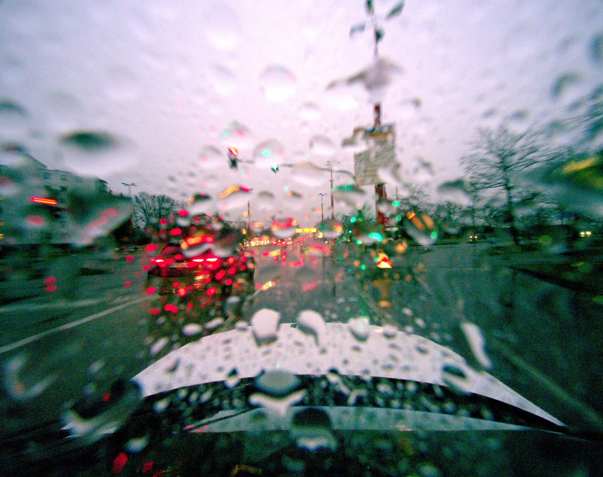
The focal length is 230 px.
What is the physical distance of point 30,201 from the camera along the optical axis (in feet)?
161

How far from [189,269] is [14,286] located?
9.52 meters

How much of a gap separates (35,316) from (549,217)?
24.1m

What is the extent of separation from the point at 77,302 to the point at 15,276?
9.43m

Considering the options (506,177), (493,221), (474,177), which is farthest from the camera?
(474,177)

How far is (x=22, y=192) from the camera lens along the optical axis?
48221 millimetres

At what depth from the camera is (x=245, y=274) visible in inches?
325

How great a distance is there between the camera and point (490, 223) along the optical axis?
69.3ft

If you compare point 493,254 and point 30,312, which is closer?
point 30,312

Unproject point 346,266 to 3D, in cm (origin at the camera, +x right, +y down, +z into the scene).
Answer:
(172, 124, 960)

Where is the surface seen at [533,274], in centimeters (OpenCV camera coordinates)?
(870, 139, 862)

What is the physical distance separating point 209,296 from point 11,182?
7417cm

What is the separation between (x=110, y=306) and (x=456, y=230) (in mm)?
90957

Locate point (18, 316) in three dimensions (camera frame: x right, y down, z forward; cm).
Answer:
(-611, 166, 479)

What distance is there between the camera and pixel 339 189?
1162 centimetres

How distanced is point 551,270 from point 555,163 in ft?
63.9

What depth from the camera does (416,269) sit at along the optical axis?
10.7m

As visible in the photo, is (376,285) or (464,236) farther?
(464,236)

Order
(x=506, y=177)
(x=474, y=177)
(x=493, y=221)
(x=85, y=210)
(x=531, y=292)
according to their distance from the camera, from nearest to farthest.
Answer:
1. (x=531, y=292)
2. (x=493, y=221)
3. (x=506, y=177)
4. (x=474, y=177)
5. (x=85, y=210)

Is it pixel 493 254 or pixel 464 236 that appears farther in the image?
pixel 464 236

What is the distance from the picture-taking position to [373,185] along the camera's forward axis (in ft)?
36.8

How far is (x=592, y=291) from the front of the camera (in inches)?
232

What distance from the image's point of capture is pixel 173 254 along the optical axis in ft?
16.2
